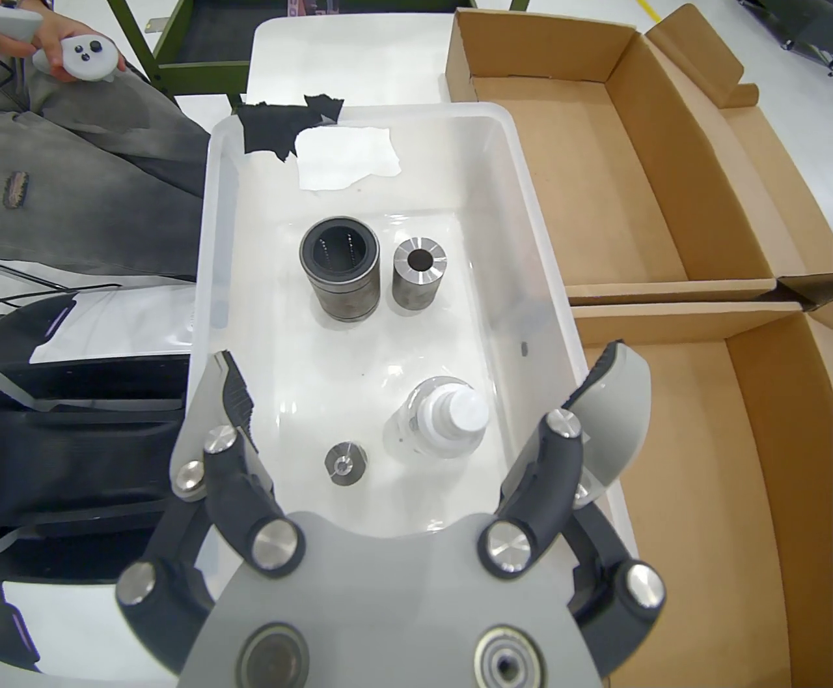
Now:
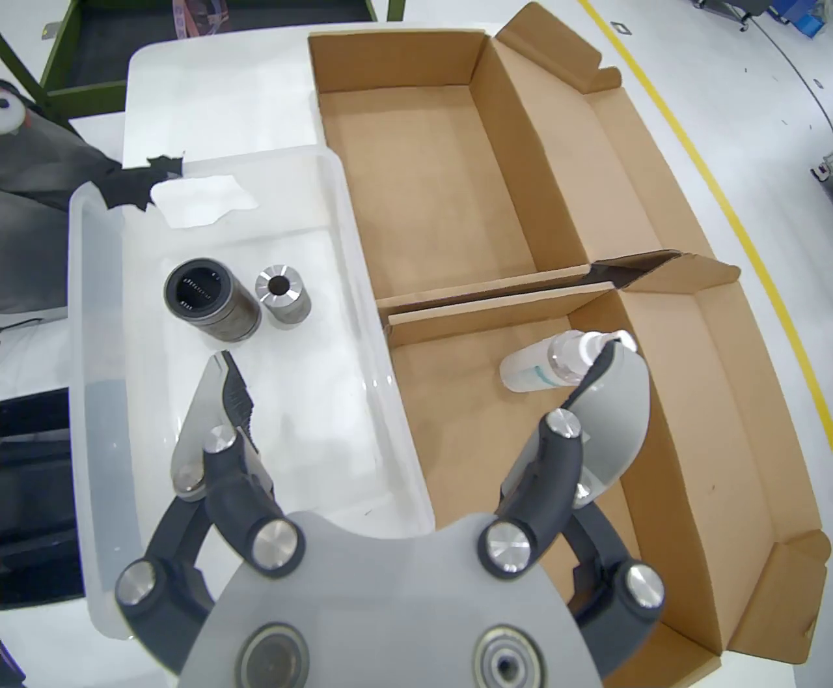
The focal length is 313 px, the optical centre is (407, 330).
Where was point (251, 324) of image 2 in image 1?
[373, 304]
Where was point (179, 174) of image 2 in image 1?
[334, 120]
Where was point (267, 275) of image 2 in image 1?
[405, 248]
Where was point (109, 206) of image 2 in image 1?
[247, 150]
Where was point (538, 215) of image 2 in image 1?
[698, 221]
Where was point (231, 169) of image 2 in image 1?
[391, 121]
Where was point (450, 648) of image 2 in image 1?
on the gripper
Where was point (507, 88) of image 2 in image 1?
[662, 84]
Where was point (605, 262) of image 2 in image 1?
[793, 279]
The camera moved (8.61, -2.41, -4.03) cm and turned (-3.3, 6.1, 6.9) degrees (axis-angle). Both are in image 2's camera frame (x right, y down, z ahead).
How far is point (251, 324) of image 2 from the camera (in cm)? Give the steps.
Same point in image 1: (373, 304)
Lens distortion: small
With the camera's turn undone = (373, 304) rotated by (3.3, -6.1, -6.9) degrees = (334, 292)
Disparity in x = 334 - 251 = 83 px
Pixels from centre = 334 - 407 = -73 px
Depth = (focal length * move right - pixels from centre * move ahead) / disparity = (313 * 8.61 - (-73) * (-4.03)) / 83 = (2694.93 - 294.19) / 83 = 2400.74 / 83 = 28.9 cm
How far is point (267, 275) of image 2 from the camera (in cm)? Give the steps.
Same point in image 1: (405, 248)
Lens distortion: small
With the camera's turn undone = (405, 248) rotated by (3.3, -6.1, -6.9) degrees = (360, 231)
Disparity in x = 360 - 267 = 93 px
Pixels from centre = 360 - 407 = -47 px
Depth = (focal length * move right - pixels from centre * move ahead) / disparity = (313 * 8.61 - (-47) * (-4.03)) / 93 = (2694.93 - 189.41) / 93 = 2505.52 / 93 = 26.9 cm
